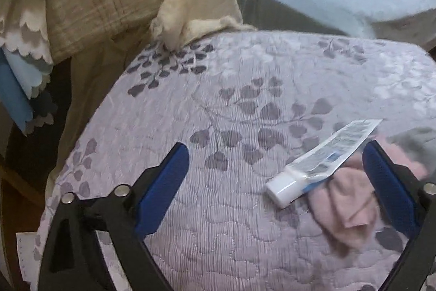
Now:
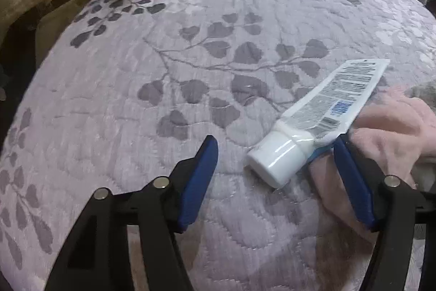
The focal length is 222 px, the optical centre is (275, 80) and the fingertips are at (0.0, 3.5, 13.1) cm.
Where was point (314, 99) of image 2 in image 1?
[318, 151]
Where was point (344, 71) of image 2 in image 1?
[345, 129]
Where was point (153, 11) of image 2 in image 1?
[196, 72]
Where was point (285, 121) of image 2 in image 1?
[292, 165]
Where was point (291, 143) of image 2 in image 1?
[293, 180]
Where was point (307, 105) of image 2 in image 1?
[312, 155]
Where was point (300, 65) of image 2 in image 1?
[309, 120]
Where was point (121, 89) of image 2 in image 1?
[177, 134]
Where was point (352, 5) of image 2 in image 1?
[358, 63]
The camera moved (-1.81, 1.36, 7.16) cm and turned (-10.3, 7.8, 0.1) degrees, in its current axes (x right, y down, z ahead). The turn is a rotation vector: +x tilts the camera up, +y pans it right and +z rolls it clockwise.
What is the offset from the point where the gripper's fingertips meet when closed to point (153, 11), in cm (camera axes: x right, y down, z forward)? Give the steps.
Same point in image 1: (196, 72)
Lens distortion: too large to triangulate
Estimated depth ≈ 22.1 cm
Right of the camera ≈ -14.1 cm
Down from the camera ≈ -8.0 cm
Offset = (right, down, depth) - fingertips = (-14.1, -8.0, 22.1) - (0.0, 3.5, 13.1) = (-14.1, -11.5, 9.0) cm
If I closed now, would that point be between the fingertips? no
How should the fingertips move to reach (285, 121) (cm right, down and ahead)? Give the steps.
Same point in image 1: (292, 165)
Lens distortion: small
With the camera's turn undone = (292, 165) rotated by (10.3, -7.8, -0.1) degrees = (262, 122)
Shift in x = 262 - 285 = -23 px
Pixels from centre = 262 - 275 = -13 px
Depth = (focal length × move right - pixels from centre × move ahead) / shift = (222 × (-1.81) - (-13) × 7.16) / (-23) = (-401.82 - (-93.08)) / (-23) = -308.74 / (-23) = 13.4 cm
Right of the camera = (x - centre x) × depth / focal length = (285 - 275) × 13.4 / 222 = 0.6 cm
Down from the camera = (y - centre y) × depth / focal length = (121 - 80) × 13.4 / 222 = 2.5 cm
Offset = (right, down, depth) - fingertips = (0.6, 2.5, 13.4) - (0.0, 3.5, 13.1) = (0.6, -1.0, 0.3) cm
If I closed now, would that point be between the fingertips? maybe
